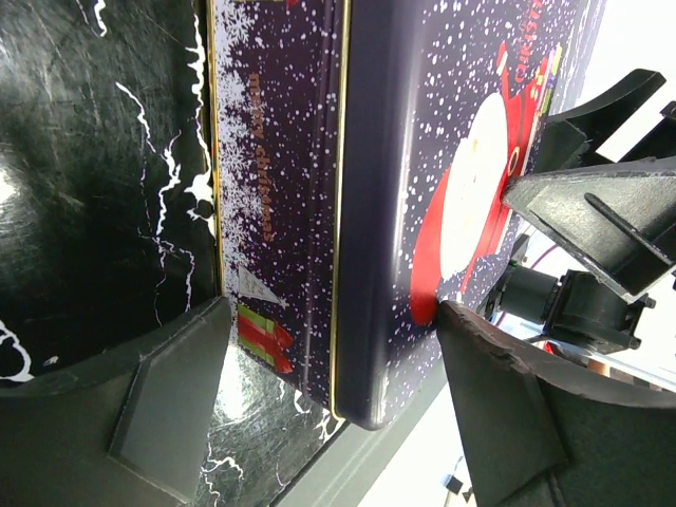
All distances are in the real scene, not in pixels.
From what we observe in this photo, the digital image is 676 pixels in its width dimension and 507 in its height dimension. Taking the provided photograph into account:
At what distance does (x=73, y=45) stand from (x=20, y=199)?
0.037 metres

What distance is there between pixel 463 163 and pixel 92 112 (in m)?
0.102

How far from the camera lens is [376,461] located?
1.191 ft

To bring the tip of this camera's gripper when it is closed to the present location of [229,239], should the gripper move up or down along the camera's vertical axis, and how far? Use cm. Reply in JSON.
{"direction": "up", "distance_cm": 2.5}

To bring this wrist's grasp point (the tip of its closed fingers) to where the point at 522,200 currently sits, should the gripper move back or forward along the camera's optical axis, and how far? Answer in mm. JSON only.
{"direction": "forward", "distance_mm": 33}

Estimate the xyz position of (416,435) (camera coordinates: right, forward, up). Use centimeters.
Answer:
(1.7, 9.0, -3.9)

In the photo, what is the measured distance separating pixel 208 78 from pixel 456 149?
7.6cm

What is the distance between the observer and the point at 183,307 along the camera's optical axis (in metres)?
0.141

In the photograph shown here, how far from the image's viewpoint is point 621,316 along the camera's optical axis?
43.0 cm

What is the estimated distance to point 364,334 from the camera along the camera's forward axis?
4.41 inches

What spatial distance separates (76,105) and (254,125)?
0.137ft

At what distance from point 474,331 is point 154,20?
0.388 feet

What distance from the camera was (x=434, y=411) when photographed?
0.075 metres

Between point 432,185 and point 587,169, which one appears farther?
point 587,169

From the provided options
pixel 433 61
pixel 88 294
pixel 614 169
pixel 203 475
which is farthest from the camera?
pixel 614 169

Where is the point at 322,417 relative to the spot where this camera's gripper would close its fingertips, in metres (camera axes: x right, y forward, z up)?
(-0.009, 0.108, -0.081)

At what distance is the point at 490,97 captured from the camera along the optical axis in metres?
0.131

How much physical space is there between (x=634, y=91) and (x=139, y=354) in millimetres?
291

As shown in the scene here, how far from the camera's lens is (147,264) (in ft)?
0.409

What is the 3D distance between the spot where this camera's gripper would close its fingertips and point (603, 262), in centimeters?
13.8

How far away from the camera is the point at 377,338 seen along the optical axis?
112 millimetres

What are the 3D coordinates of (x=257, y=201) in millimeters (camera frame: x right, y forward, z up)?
(-24, 121, 17)

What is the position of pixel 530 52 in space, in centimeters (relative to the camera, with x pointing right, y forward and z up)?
(7.2, 15.3, 7.7)

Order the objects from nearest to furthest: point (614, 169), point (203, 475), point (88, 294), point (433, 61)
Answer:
1. point (203, 475)
2. point (433, 61)
3. point (88, 294)
4. point (614, 169)

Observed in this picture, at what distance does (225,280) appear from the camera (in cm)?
14.5

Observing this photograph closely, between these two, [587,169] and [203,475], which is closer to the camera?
[203,475]

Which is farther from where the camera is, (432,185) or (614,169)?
(614,169)
